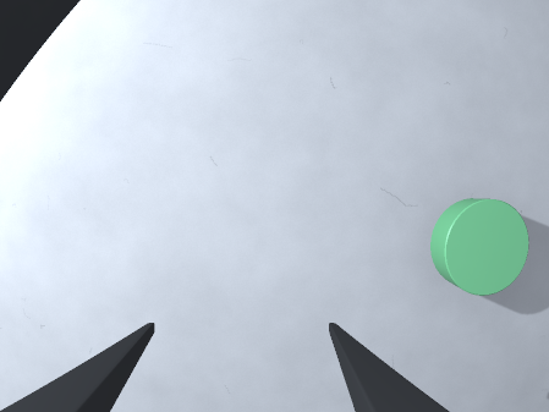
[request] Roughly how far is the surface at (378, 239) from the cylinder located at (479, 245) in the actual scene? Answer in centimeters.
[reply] It's about 5.9 cm.
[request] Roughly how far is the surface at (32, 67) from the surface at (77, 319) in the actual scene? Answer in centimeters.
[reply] It's about 17.0 cm.
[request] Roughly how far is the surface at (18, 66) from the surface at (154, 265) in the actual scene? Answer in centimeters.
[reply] It's about 46.4 cm.
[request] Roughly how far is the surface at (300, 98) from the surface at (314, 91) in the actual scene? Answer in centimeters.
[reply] It's about 1.0 cm.
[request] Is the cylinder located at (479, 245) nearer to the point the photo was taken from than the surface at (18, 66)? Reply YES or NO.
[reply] YES
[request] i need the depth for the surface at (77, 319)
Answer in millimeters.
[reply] About 255 mm.
